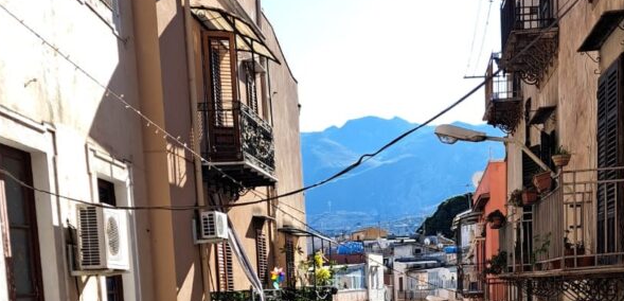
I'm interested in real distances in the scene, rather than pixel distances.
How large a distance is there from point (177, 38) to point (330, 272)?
946 centimetres

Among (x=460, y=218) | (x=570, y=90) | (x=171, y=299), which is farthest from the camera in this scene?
(x=460, y=218)

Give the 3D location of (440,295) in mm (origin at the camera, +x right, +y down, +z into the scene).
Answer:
(10626, 11992, 51566)

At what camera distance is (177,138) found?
9737mm

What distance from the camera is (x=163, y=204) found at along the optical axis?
9113 mm

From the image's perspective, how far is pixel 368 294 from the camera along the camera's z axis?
139 feet

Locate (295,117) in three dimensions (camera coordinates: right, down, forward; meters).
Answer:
(-0.53, -1.05, 20.18)

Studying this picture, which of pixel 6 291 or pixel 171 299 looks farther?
pixel 171 299

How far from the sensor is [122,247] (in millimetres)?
6838

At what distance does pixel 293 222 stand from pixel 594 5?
37.7 feet

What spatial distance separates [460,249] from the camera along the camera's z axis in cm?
4441

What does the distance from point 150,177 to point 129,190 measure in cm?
73

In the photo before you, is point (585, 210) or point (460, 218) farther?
point (460, 218)

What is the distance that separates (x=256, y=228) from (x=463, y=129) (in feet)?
22.6

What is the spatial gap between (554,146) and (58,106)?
9.17m

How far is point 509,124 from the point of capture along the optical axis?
17.8 m

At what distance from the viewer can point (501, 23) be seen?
14.3 metres

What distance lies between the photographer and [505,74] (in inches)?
657

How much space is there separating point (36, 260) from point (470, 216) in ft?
73.3

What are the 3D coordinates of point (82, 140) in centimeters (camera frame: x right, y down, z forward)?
(-251, -11, 710)

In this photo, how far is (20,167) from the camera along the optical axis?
20.1 ft

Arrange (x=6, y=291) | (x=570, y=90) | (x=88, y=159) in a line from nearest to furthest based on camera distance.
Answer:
(x=6, y=291), (x=88, y=159), (x=570, y=90)
